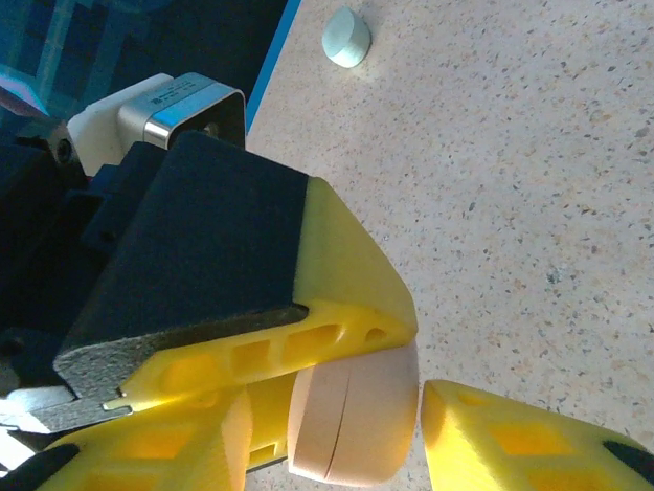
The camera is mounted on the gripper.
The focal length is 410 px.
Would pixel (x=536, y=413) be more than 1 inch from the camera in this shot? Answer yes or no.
yes
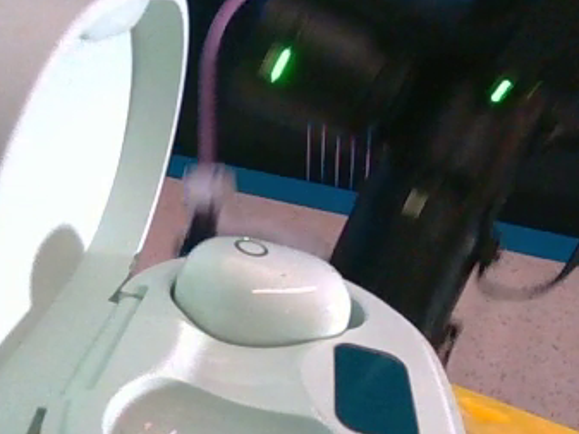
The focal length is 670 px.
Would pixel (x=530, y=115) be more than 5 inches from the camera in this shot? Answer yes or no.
yes
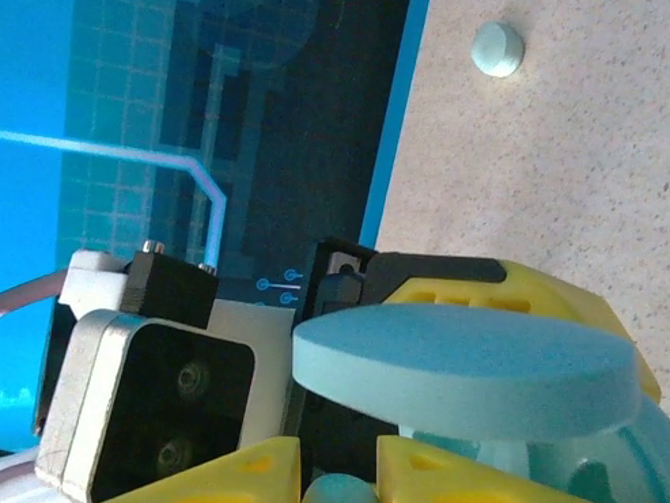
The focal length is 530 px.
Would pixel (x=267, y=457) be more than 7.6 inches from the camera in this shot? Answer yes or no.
no
